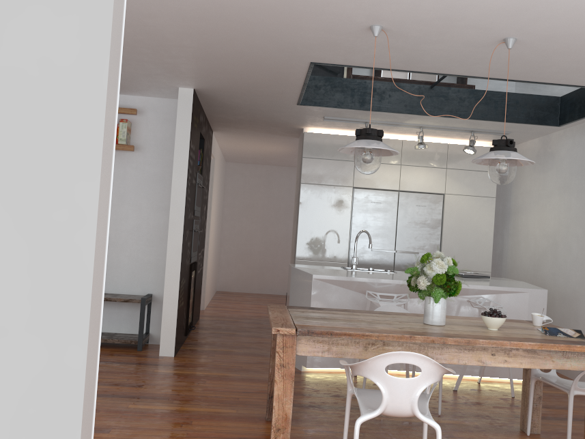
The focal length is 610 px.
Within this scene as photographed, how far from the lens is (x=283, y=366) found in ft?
10.3

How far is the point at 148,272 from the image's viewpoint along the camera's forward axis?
616cm

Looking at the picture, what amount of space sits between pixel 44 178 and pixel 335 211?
20.1 ft

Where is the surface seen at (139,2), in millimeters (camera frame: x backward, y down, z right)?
(-3547, -1268, -893)

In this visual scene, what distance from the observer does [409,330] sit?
3315 mm

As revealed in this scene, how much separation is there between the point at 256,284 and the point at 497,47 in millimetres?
8483

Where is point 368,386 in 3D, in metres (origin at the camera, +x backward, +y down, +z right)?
(-5.01, 1.38, 0.63)

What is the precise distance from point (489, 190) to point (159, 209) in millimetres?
3961

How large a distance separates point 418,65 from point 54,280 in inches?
146

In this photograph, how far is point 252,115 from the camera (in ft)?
22.3

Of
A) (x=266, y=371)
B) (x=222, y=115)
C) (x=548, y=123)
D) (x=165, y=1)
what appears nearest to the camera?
(x=165, y=1)

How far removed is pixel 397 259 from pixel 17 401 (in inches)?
250

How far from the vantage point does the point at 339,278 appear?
5.32m

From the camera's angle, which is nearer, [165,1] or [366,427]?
[165,1]

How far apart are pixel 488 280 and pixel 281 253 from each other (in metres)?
6.39

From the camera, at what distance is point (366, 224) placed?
729 centimetres

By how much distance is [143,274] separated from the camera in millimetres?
6154

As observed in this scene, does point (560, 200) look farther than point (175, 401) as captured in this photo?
Yes

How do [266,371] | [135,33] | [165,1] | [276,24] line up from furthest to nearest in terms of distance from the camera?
[266,371] > [135,33] > [276,24] > [165,1]

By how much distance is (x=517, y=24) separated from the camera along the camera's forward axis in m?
3.46

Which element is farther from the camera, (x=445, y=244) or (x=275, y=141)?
(x=275, y=141)

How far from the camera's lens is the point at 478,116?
6.13 meters

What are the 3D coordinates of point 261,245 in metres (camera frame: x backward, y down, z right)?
(-11.79, 0.51, -0.60)
